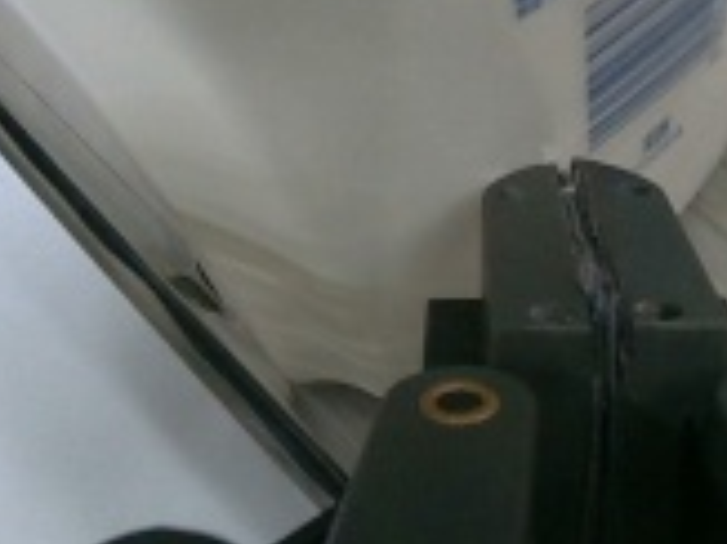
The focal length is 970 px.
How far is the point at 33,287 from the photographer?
179 millimetres

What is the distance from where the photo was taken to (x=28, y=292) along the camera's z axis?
7.04 inches

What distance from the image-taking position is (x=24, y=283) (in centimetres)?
18.0

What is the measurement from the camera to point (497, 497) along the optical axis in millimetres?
63

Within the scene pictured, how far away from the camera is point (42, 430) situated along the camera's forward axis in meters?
0.170

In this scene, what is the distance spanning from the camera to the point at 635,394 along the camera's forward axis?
0.253 ft

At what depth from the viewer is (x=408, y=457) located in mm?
67

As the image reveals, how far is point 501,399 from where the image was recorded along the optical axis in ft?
0.238

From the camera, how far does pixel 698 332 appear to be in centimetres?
7.6
